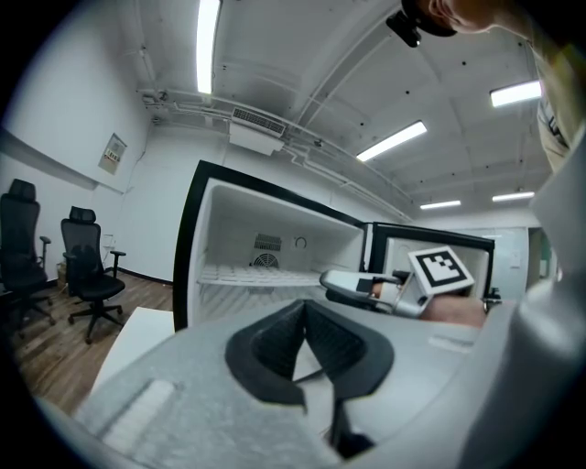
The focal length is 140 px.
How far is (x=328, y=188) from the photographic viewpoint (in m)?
3.305

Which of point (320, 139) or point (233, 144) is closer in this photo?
point (320, 139)

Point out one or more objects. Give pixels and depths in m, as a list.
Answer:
- shelf (248, 276): 0.278 m

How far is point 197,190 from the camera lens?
0.522 ft

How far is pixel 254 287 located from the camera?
408 millimetres

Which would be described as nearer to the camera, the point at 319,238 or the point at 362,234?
the point at 362,234

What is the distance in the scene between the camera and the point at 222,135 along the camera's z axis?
2.243 m

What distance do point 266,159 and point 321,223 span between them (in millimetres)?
2858

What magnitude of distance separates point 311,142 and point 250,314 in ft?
10.270

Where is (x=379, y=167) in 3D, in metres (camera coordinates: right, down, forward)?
(2.277, -1.818, 3.257)

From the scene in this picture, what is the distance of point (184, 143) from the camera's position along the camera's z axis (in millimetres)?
1963

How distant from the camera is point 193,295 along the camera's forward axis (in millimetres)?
159

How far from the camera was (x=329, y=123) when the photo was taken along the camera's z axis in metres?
2.293

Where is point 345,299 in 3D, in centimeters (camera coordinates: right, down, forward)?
(6.5, 8.9, 16.8)

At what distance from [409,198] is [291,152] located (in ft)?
13.513

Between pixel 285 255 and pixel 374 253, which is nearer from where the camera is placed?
pixel 374 253

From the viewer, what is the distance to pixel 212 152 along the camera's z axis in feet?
7.267

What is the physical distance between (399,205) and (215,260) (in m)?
5.532
